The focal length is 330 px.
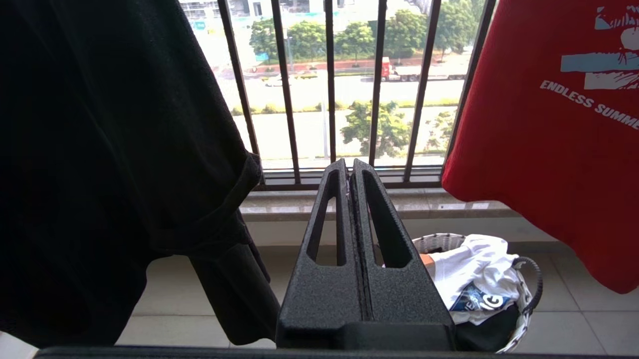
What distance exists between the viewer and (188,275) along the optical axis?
4.316 ft

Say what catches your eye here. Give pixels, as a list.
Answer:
- stone sill (279, 204)

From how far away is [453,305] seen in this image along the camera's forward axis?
0.769 metres

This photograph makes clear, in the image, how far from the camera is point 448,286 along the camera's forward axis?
2.629ft

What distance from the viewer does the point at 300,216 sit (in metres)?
1.551
